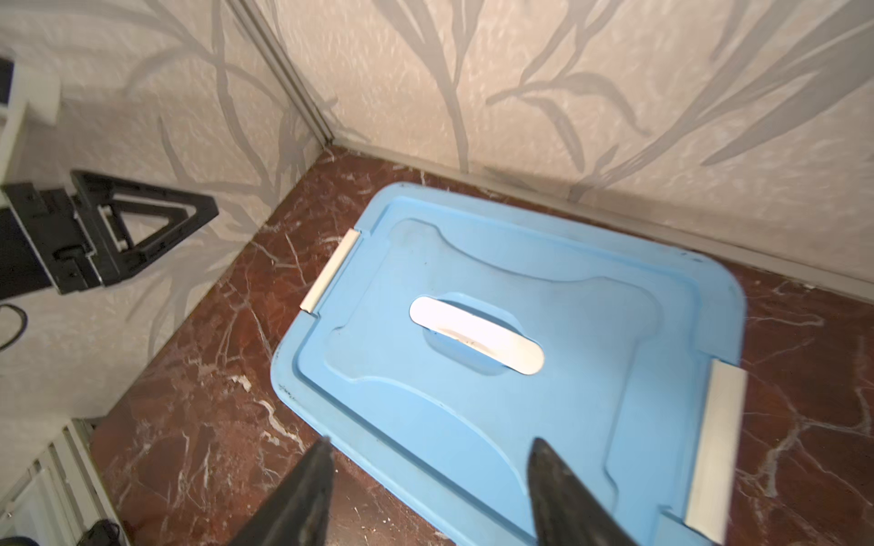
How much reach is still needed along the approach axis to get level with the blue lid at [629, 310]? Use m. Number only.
0.128
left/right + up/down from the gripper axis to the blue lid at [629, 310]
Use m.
right by 0.153 and down by 0.036
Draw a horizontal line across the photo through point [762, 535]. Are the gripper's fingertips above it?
yes
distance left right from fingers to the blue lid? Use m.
right by 0.153
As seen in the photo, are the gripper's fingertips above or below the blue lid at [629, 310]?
below
